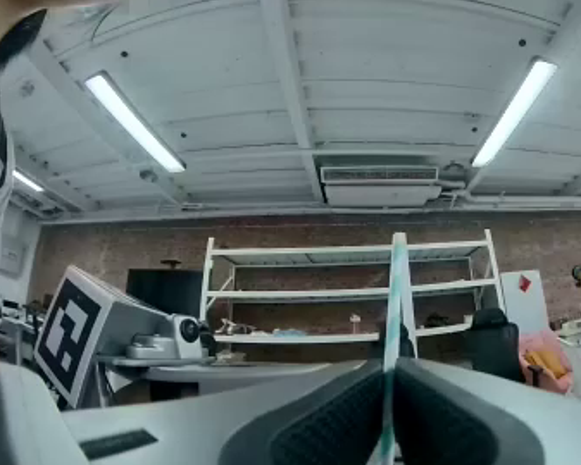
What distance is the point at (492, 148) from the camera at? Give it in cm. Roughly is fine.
169 cm.
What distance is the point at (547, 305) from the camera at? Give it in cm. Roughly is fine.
218 cm.
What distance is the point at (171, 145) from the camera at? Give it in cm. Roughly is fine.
293 cm.
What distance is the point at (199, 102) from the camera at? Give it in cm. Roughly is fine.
231 cm.
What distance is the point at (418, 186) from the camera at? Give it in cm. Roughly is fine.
260 cm.
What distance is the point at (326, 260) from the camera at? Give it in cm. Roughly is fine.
296 cm.
